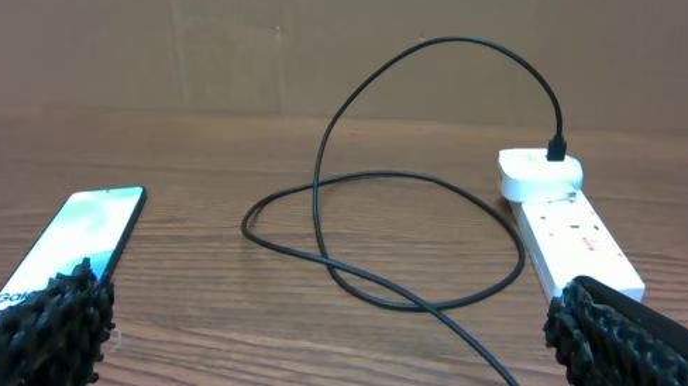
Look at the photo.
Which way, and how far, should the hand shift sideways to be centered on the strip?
right by 18.1 centimeters
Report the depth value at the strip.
35.8 centimeters
